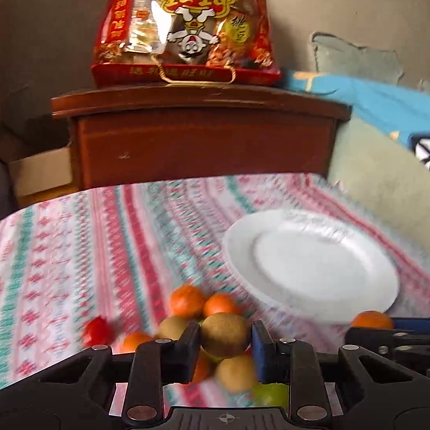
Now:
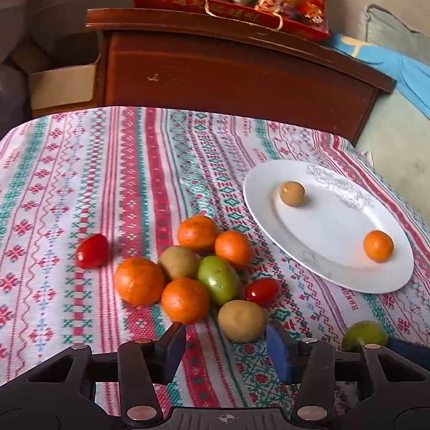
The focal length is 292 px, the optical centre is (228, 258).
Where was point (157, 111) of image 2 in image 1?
[134, 186]
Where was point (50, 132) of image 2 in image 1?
[38, 221]
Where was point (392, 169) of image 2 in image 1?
[366, 192]
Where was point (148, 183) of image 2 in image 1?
[137, 260]
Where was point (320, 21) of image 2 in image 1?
[269, 63]
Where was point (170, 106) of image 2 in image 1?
[145, 179]
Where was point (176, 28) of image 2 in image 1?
[136, 104]
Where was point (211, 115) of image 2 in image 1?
[184, 181]
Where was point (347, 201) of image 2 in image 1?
[325, 237]
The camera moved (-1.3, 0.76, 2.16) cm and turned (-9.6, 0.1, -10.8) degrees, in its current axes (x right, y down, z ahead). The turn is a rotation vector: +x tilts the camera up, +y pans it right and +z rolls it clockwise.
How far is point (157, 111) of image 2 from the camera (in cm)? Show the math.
In image 1: (134, 186)
Lens distortion: too large to triangulate
Depth ≈ 34.7 cm
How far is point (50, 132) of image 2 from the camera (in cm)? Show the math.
In image 1: (38, 221)
Lens distortion: too large to triangulate
Depth ≈ 29.8 cm
